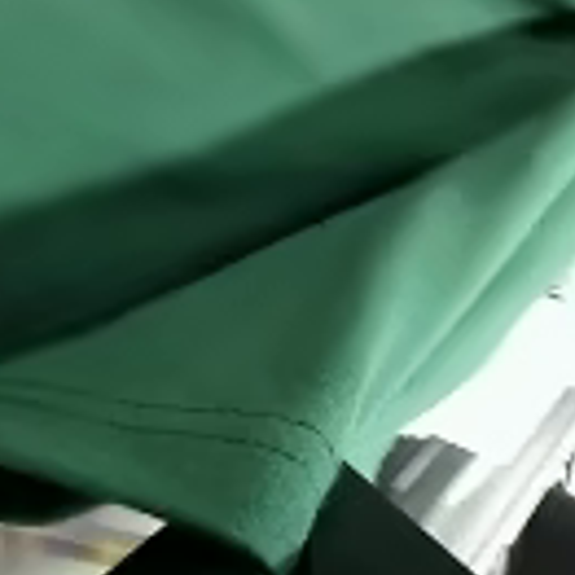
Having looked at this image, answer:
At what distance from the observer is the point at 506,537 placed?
0.79 metres

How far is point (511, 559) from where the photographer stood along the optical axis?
80.8 cm

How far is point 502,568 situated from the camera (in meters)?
0.80

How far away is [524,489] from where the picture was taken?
83.0cm

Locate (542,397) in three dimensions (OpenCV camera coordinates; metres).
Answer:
(0.207, 0.089, 0.857)

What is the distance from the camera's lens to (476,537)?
2.530ft

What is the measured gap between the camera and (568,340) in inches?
34.87

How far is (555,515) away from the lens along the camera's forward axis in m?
0.82

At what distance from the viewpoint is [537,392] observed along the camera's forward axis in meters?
0.84

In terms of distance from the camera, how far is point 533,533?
810 millimetres

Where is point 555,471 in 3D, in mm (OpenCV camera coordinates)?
(222, 153, 870)
